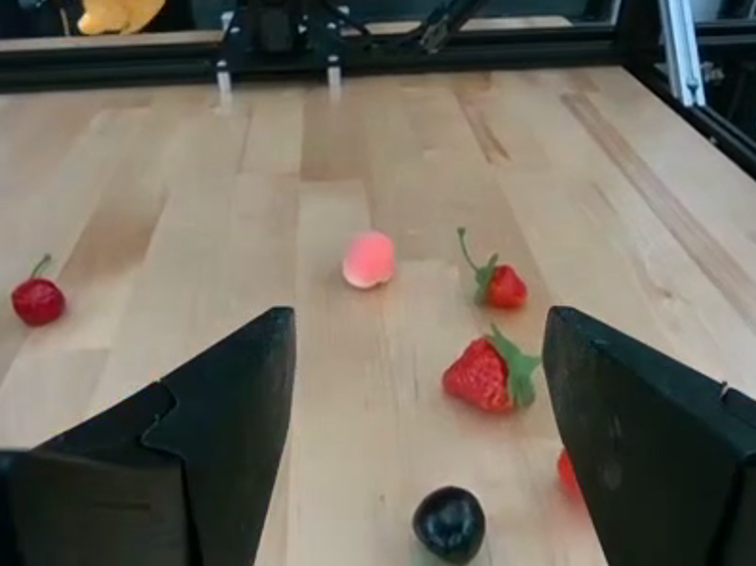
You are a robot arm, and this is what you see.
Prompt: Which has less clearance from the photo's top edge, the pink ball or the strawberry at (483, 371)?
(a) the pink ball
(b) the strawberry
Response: (a)

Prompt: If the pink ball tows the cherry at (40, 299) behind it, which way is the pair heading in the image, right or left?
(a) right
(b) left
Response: (a)

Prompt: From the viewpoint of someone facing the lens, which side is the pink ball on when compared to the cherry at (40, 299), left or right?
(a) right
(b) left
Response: (b)

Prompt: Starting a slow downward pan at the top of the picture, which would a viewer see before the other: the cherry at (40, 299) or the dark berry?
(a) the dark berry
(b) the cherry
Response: (b)

